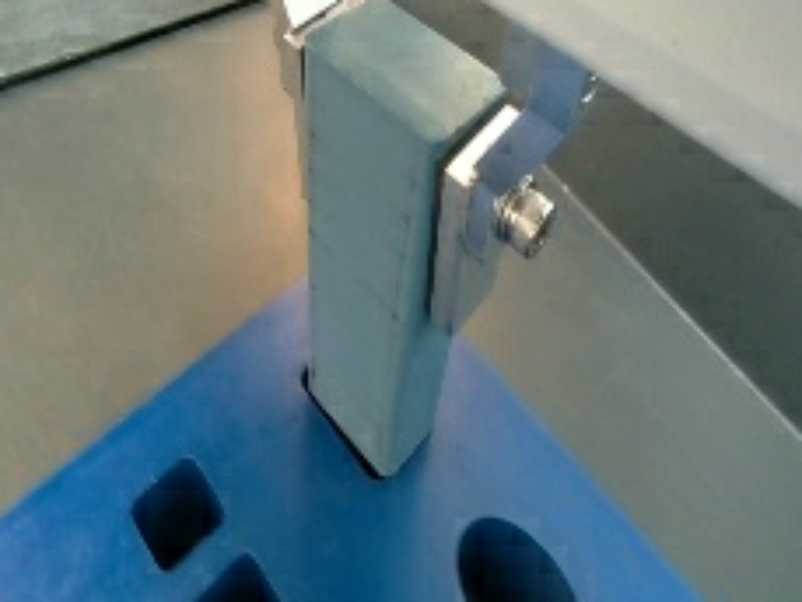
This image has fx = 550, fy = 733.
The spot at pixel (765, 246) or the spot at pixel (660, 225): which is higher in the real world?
the spot at pixel (765, 246)
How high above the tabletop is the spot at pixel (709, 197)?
4.5 centimetres
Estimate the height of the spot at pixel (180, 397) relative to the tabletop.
4.9 centimetres
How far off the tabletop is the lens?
21.2 centimetres
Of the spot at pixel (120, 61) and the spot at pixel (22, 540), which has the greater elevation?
the spot at pixel (22, 540)
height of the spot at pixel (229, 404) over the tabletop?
4.9 centimetres
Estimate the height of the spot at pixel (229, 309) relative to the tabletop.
0.0 centimetres
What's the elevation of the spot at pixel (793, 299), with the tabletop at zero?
3.9 centimetres
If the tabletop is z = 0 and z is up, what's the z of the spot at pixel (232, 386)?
4.9 centimetres
